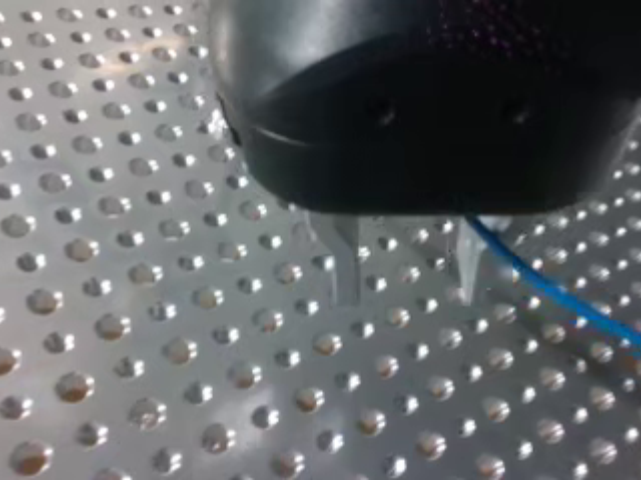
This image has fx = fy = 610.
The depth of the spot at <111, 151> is 21.9 centimeters.
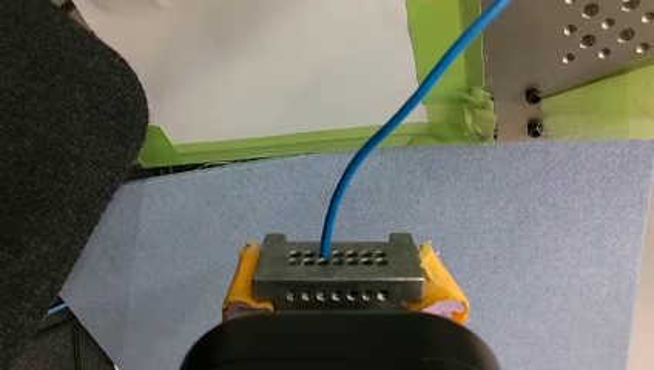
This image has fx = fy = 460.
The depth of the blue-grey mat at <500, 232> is 44.5 centimeters.
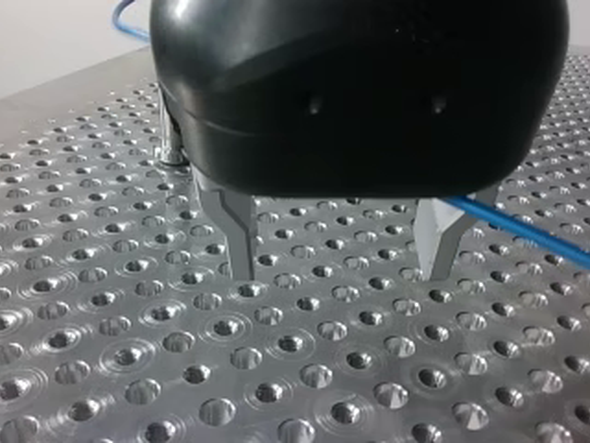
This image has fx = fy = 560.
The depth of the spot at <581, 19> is 100.2 centimeters.
